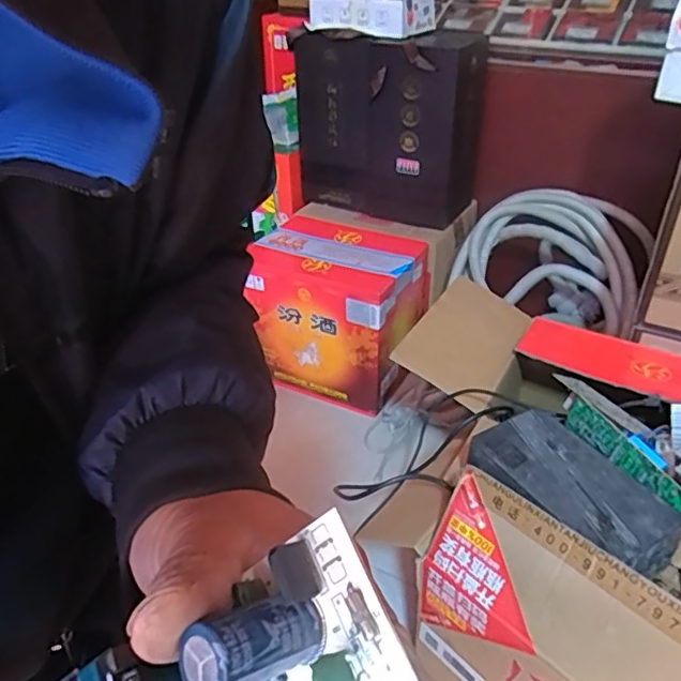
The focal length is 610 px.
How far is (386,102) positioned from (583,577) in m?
0.946

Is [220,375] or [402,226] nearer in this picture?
[220,375]

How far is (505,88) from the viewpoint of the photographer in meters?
1.373

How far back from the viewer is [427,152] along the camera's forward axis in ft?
3.936

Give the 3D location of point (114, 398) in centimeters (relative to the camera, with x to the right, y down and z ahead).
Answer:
(-10.5, 2.7, 28.1)

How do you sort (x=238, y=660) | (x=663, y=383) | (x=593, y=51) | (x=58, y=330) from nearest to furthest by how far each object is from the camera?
(x=238, y=660) < (x=58, y=330) < (x=663, y=383) < (x=593, y=51)

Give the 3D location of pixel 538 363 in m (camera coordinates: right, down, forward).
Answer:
(0.292, 0.034, 0.900)

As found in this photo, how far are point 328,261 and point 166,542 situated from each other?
1.003 metres

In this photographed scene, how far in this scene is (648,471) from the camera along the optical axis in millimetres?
591

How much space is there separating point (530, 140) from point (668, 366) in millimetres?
675

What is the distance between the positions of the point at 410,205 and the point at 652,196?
0.474 m

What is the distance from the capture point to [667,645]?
0.481 m

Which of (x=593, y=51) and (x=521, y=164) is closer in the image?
(x=593, y=51)

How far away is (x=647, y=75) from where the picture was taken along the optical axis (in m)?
1.083

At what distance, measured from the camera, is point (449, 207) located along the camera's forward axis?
1258mm

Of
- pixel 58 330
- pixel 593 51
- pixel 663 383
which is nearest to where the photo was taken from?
pixel 58 330

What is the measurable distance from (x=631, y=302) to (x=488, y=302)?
0.372 metres

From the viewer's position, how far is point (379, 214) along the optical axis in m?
1.334

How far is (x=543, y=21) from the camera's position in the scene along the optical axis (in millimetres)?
1214

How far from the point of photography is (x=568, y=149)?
4.324 ft

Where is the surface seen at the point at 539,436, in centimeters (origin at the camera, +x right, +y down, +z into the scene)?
(21.3, 10.3, 65.3)

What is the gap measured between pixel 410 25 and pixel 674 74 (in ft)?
1.749

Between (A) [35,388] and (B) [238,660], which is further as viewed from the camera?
(A) [35,388]
